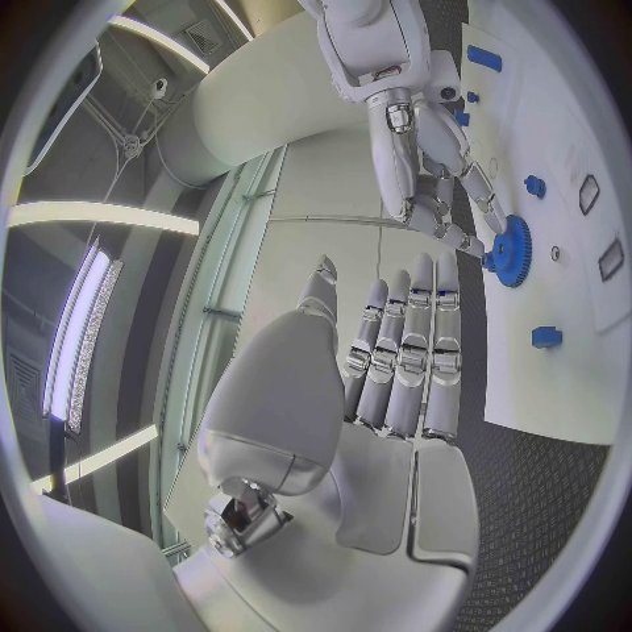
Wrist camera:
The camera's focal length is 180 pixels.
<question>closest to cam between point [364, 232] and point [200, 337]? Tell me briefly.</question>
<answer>point [364, 232]</answer>
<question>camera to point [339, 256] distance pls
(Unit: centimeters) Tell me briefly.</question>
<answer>I'd say 108 cm.</answer>
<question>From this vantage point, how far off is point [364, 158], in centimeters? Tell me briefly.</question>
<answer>120 cm.</answer>
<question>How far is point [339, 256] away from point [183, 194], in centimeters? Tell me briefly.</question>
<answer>They're about 194 cm apart.</answer>
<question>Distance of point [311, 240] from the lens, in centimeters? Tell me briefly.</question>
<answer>Its depth is about 117 cm.</answer>
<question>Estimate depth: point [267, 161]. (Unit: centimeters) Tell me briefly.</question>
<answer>201 cm or so.</answer>
